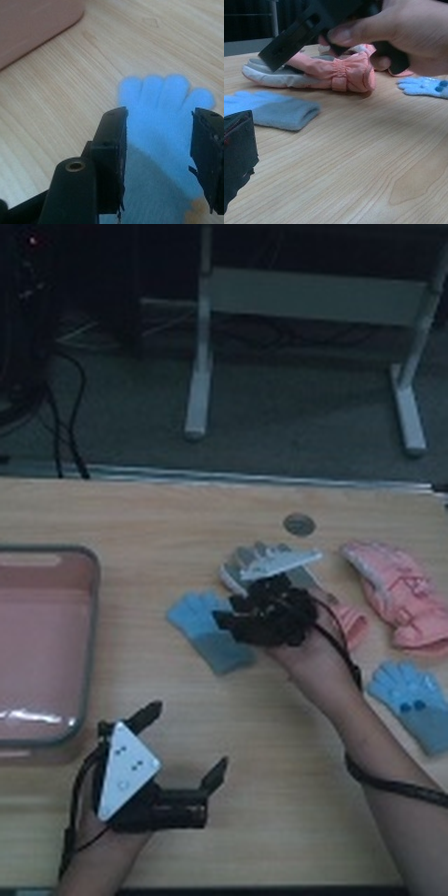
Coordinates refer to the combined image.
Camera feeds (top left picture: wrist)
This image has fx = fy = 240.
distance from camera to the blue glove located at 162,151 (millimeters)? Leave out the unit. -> 157
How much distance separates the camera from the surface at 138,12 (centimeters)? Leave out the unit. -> 25.4
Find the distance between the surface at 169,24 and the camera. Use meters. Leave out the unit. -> 0.238
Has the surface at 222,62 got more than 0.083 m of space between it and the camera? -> Yep
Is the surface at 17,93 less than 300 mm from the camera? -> Yep
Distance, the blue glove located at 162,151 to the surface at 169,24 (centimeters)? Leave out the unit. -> 14.1
